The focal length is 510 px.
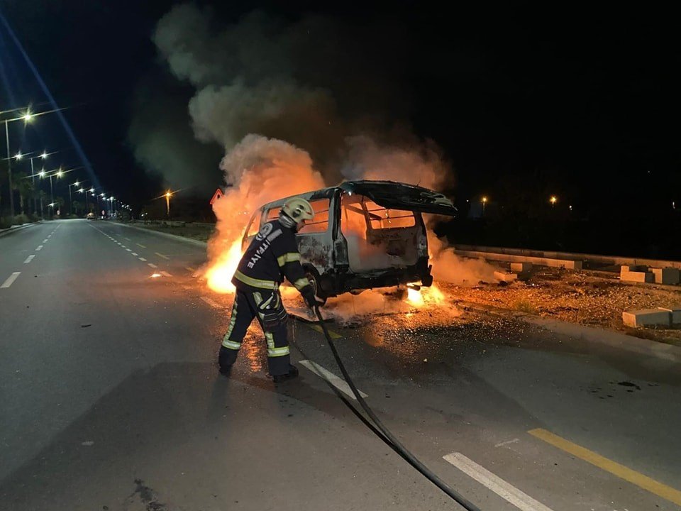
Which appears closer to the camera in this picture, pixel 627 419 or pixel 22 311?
pixel 627 419

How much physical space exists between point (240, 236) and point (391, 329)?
22.1ft

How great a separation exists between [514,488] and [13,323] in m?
7.06

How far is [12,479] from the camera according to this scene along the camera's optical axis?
9.79 feet

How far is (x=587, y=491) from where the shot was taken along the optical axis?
2.81 meters

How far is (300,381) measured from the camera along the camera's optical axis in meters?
4.63

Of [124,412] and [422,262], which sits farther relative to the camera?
[422,262]

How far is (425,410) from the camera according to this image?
3.92 metres

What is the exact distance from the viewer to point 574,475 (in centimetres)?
297

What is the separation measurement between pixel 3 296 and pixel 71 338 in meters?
4.23

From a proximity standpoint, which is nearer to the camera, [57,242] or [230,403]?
[230,403]

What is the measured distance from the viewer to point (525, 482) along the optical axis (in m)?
2.90

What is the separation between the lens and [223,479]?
2971 millimetres

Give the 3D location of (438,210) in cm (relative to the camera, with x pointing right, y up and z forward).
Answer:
(130, 60, 679)

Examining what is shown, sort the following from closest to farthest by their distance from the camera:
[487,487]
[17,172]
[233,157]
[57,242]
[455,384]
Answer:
[487,487]
[455,384]
[233,157]
[57,242]
[17,172]

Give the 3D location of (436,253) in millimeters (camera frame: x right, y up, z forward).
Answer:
(1999, 52, 10609)

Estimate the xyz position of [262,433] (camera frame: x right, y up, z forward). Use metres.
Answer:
(-0.54, -1.24, 3.56)

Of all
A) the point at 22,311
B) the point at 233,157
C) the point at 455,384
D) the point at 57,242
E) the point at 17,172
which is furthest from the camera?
the point at 17,172

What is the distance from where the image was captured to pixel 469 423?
370cm

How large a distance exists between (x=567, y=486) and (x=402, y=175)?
9.79 metres

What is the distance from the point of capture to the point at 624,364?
5.00 m

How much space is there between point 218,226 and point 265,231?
9.64 m

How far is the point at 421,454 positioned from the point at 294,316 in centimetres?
413
